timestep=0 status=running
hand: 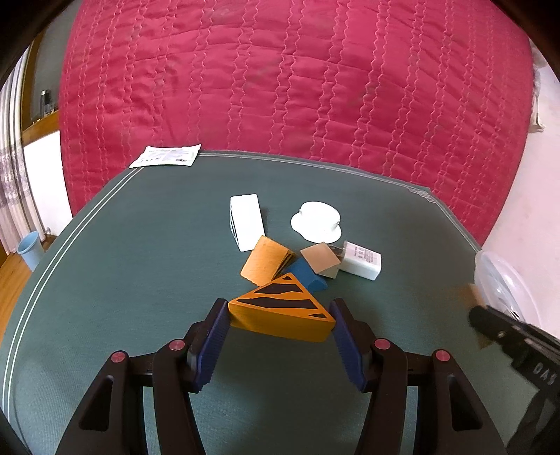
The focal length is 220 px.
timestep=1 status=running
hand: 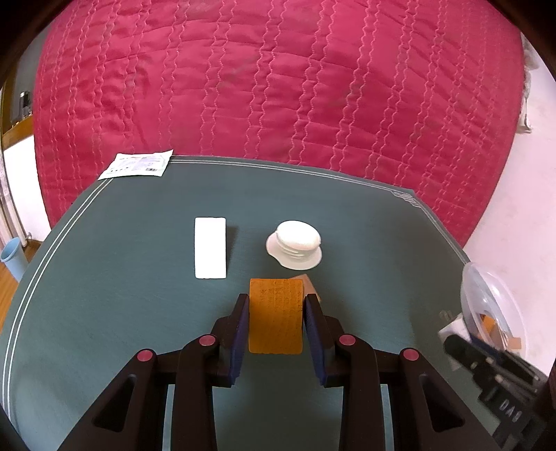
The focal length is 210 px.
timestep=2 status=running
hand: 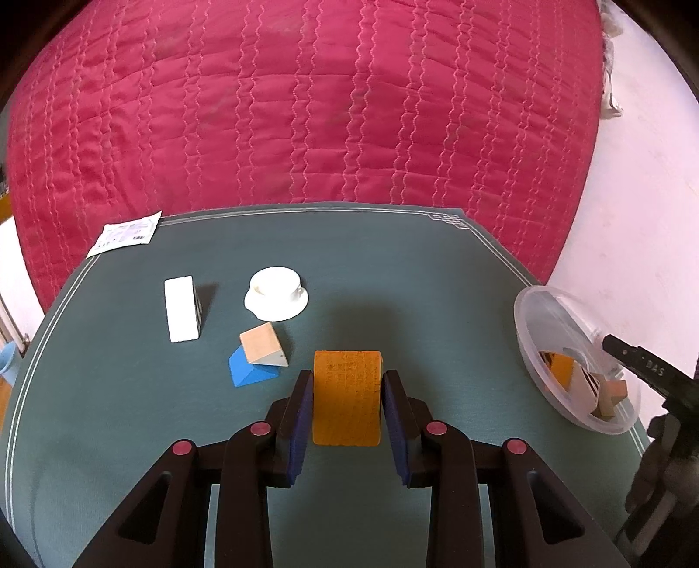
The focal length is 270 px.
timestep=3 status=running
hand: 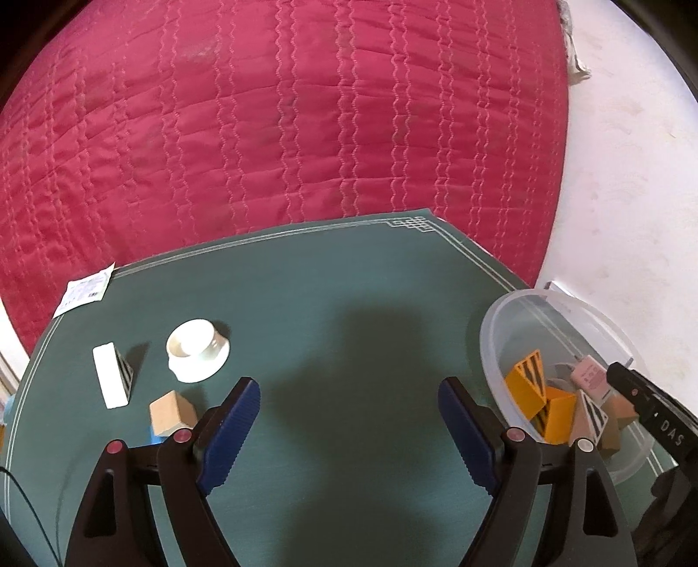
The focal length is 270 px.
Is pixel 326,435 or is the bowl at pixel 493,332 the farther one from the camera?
the bowl at pixel 493,332
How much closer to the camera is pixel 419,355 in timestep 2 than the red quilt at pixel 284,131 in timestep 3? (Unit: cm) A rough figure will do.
13 centimeters
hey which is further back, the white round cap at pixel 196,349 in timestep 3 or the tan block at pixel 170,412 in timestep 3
the white round cap
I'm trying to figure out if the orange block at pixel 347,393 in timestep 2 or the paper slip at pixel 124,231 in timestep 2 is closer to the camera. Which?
the orange block
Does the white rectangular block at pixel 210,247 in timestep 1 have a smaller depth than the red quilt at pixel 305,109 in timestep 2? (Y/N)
Y
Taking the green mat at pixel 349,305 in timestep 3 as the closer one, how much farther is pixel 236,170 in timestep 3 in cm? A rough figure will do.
10 centimeters
